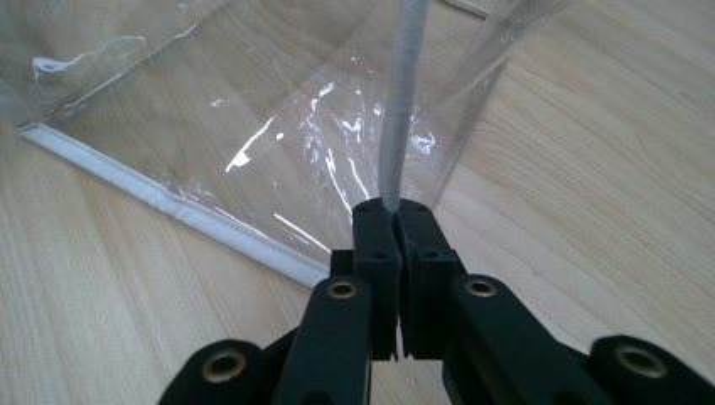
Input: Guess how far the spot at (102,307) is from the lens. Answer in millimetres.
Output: approximately 144mm
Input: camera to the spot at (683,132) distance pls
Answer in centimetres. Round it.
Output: approximately 22cm
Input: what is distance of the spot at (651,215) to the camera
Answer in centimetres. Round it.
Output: approximately 18cm
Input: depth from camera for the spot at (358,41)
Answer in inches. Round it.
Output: approximately 10in
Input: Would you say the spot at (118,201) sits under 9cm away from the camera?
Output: nope
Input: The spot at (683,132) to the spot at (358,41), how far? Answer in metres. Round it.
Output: approximately 0.21m
